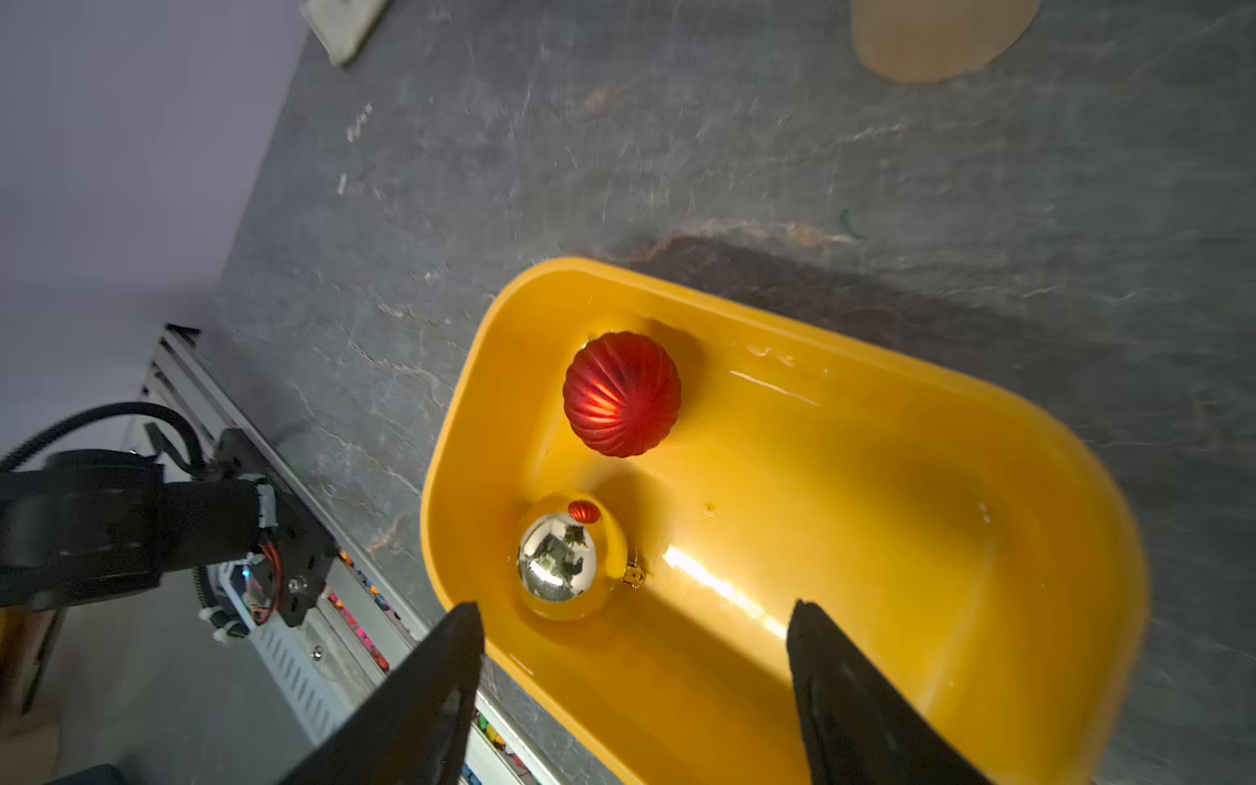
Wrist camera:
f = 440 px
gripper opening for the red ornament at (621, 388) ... 0.05 m
